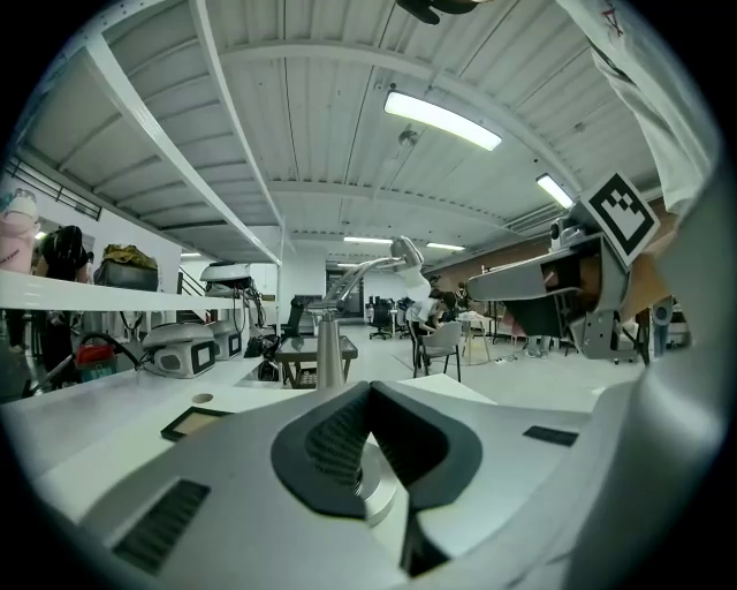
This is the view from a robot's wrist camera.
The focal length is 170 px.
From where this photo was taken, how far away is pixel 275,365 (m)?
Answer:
Approximately 1.59 metres
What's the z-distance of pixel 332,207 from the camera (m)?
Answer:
Approximately 3.06 metres
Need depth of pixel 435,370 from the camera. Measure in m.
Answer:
Approximately 2.16 metres
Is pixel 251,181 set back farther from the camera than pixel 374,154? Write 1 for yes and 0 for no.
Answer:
0
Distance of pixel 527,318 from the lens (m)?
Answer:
Approximately 0.13 metres
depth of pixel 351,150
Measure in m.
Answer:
Approximately 1.76 metres
